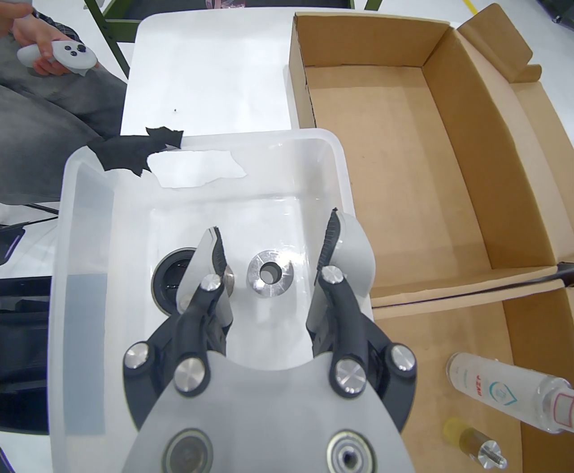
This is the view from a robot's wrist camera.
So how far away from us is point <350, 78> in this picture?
29.3 cm
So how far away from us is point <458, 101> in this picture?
25.8 cm
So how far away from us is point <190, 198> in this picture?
23.2 cm
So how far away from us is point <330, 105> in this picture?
28.0 cm
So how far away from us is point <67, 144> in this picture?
37.0 cm
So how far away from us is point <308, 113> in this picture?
22.0 cm
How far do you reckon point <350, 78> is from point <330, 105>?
5.9 cm
